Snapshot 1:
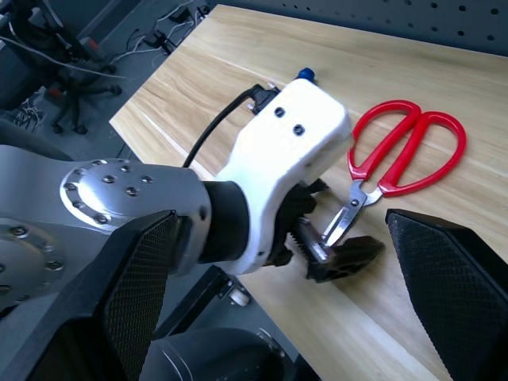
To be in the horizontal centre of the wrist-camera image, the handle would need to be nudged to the left.
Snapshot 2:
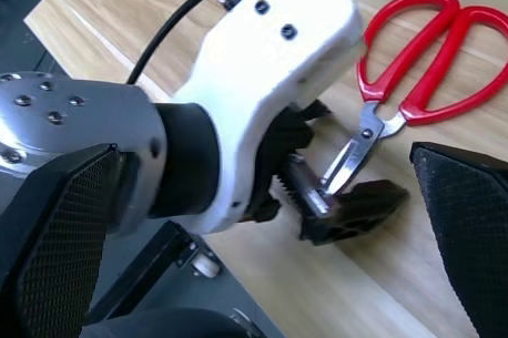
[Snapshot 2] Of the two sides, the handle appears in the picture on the right.
